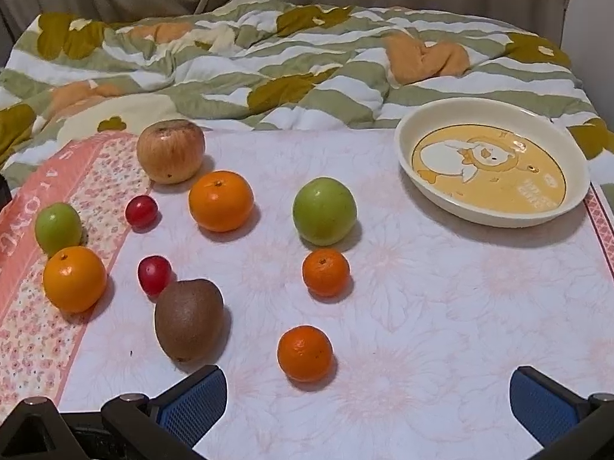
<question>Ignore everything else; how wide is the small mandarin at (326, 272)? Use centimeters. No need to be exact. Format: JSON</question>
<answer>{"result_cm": 4}</answer>
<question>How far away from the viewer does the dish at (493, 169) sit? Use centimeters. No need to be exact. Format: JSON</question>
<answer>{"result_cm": 43}</answer>
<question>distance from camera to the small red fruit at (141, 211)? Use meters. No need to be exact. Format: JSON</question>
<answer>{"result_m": 0.38}</answer>
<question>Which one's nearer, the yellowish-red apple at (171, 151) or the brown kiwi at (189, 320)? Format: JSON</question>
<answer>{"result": "brown kiwi"}</answer>
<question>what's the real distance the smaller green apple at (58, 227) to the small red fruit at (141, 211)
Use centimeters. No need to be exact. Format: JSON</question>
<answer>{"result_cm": 9}</answer>
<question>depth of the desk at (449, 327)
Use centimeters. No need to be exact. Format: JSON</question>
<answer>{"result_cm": 33}</answer>
